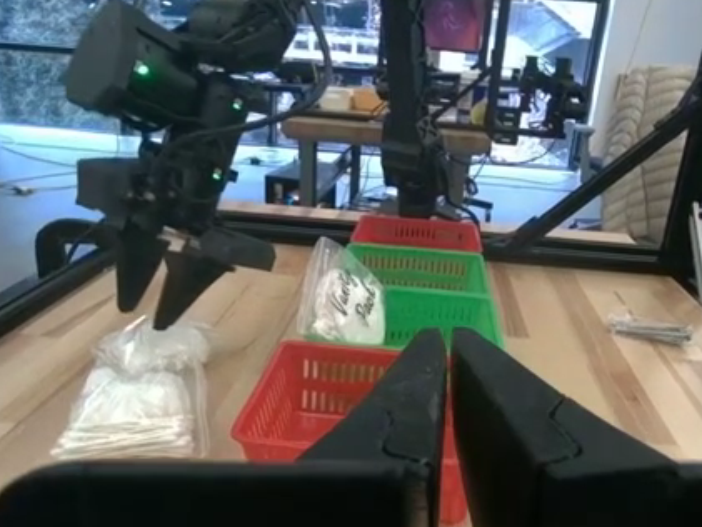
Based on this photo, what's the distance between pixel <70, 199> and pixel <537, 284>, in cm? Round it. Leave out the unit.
374
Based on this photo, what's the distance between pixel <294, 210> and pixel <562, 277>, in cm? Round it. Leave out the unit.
45
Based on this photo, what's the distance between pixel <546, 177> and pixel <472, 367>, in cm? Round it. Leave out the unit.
437
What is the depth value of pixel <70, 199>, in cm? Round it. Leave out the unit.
374
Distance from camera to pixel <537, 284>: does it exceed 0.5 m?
yes
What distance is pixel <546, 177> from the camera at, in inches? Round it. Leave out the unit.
162
